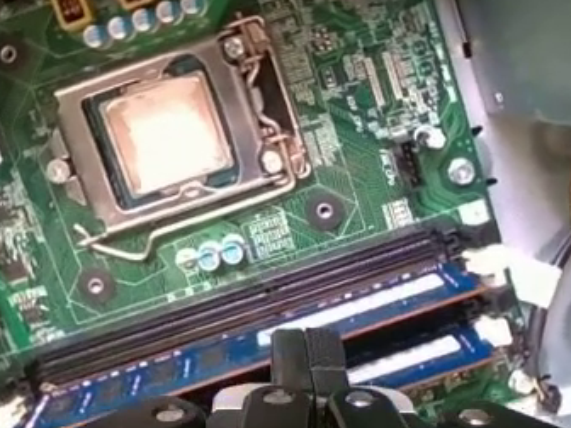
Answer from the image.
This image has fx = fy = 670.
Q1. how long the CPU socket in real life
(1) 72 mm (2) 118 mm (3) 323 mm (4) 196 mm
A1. (1) 72 mm

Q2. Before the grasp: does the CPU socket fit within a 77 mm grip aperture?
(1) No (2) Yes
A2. (2) Yes

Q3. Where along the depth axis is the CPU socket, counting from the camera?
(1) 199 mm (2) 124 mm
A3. (1) 199 mm

